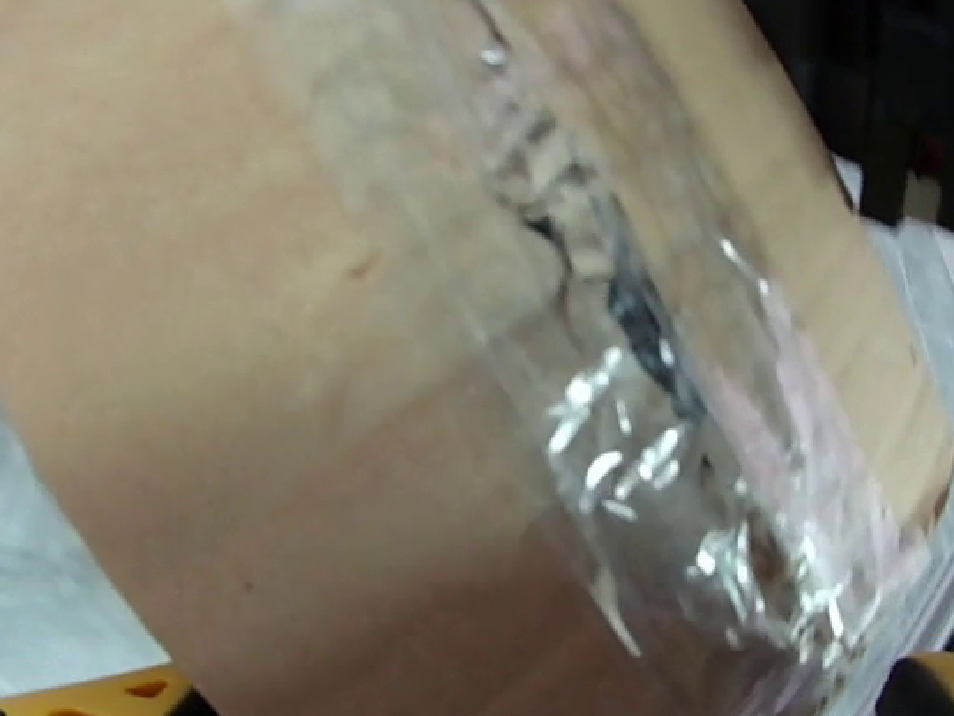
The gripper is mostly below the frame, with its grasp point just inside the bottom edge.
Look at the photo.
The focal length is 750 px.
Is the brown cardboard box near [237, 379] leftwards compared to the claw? Yes.
